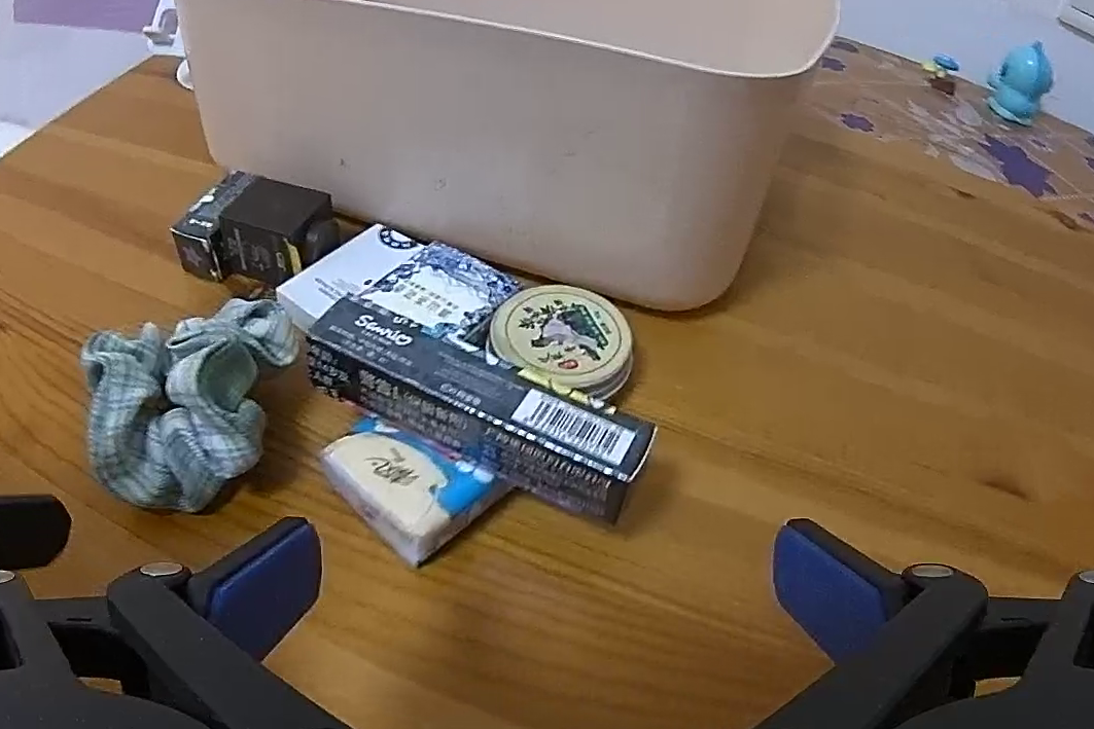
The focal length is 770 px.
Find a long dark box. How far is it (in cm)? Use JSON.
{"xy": [565, 452], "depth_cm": 21.6}
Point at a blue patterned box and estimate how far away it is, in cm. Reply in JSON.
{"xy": [446, 290], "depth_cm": 29.3}
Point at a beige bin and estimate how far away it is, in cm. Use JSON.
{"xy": [560, 90], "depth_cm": 25.2}
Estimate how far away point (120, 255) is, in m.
0.327
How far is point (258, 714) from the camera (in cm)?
6.1
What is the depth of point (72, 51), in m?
0.768
